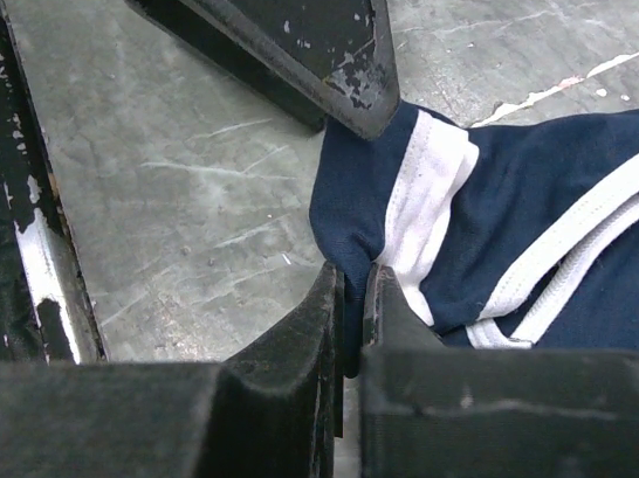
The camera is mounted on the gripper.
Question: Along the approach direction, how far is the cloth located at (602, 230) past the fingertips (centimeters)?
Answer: 1.3 centimetres

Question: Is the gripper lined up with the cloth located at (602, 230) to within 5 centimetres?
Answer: no

